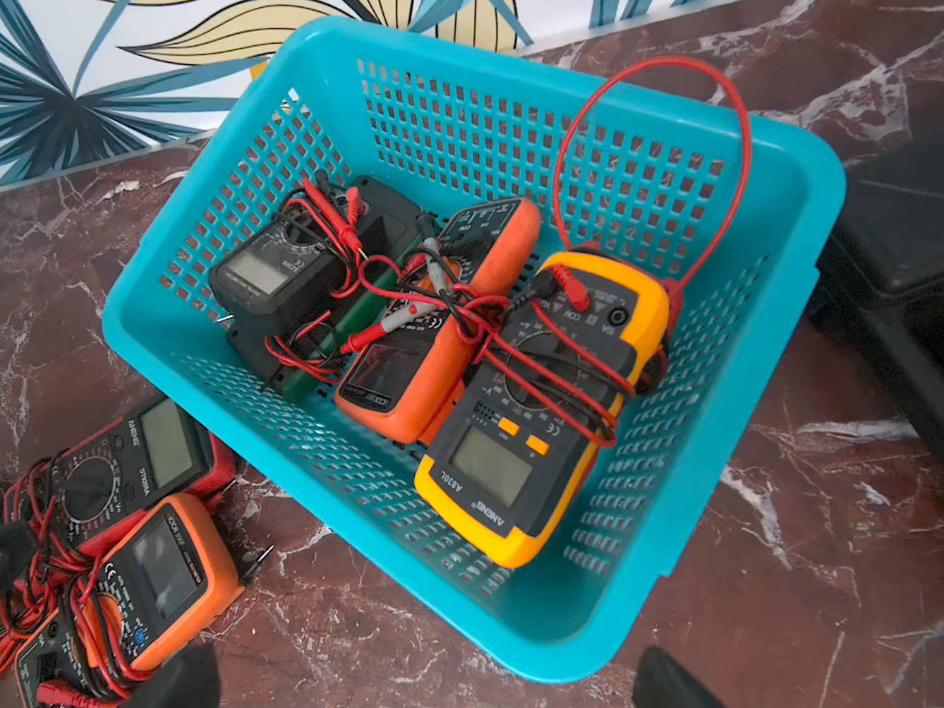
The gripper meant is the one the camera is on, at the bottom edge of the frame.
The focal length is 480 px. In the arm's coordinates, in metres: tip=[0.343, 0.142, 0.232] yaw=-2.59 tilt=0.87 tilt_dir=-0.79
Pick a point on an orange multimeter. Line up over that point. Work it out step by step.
Orange multimeter: at (171, 569)
Spot straight below the gripper: (491, 636)
Offset right in the image ≈ -0.219 m
Offset up in the image ≈ 0.029 m
Image right, in the arm's axes = (cos(yaw), sin(yaw)) = (cos(-2.59), sin(-2.59)) = (-0.852, -0.524)
Image up, in the arm's axes = (-sin(yaw), cos(yaw)) = (0.524, -0.852)
Move = offset right · image right + offset up · image up = -0.219 · (-0.852, -0.524) + 0.029 · (0.524, -0.852) = (0.202, 0.090) m
New position = tip + move = (0.343, 0.142) + (0.202, 0.090) = (0.545, 0.232) m
Distance to move = √(0.202² + 0.090²) = 0.221 m
Lined up before moving (within 0.02 m)? 0.221 ≥ 0.02, so no
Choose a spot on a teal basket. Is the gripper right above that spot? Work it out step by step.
Teal basket: at (265, 173)
Spot straight below the gripper: (491, 636)
Offset right in the image ≈ -0.158 m
Offset up in the image ≈ 0.291 m
Image right, in the arm's axes = (cos(yaw), sin(yaw)) = (cos(-2.59), sin(-2.59)) = (-0.852, -0.524)
Image up, in the arm's axes = (-sin(yaw), cos(yaw)) = (0.524, -0.852)
Move = offset right · image right + offset up · image up = -0.158 · (-0.852, -0.524) + 0.291 · (0.524, -0.852) = (0.287, -0.165) m
New position = tip + move = (0.343, 0.142) + (0.287, -0.165) = (0.630, -0.023) m
Distance to move = √(0.287² + (-0.165)²) = 0.331 m
Lined up (within 0.02 m)? 0.331 ≥ 0.02, so no
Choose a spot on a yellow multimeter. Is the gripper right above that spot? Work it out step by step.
Yellow multimeter: at (523, 452)
Spot straight below the gripper: (491, 636)
Offset right in the image ≈ 0.018 m
Offset up in the image ≈ 0.073 m
Image right, in the arm's axes = (cos(yaw), sin(yaw)) = (cos(-2.59), sin(-2.59)) = (-0.852, -0.524)
Image up, in the arm's axes = (-sin(yaw), cos(yaw)) = (0.524, -0.852)
Move = offset right · image right + offset up · image up = 0.018 · (-0.852, -0.524) + 0.073 · (0.524, -0.852) = (0.023, -0.072) m
New position = tip + move = (0.343, 0.142) + (0.023, -0.072) = (0.366, 0.070) m
Distance to move = √(0.023² + (-0.072)²) = 0.076 m
Lined up (within 0.02 m)? 0.076 ≥ 0.02, so no
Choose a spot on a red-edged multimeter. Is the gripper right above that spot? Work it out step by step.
Red-edged multimeter: at (135, 460)
Spot straight below the gripper: (491, 636)
Offset right in the image ≈ -0.276 m
Offset up in the image ≈ 0.103 m
Image right, in the arm's axes = (cos(yaw), sin(yaw)) = (cos(-2.59), sin(-2.59)) = (-0.852, -0.524)
Image up, in the arm's axes = (-sin(yaw), cos(yaw)) = (0.524, -0.852)
Move = offset right · image right + offset up · image up = -0.276 · (-0.852, -0.524) + 0.103 · (0.524, -0.852) = (0.289, 0.057) m
New position = tip + move = (0.343, 0.142) + (0.289, 0.057) = (0.632, 0.199) m
Distance to move = √(0.289² + 0.057²) = 0.295 m
Lined up (within 0.02 m)? 0.295 ≥ 0.02, so no
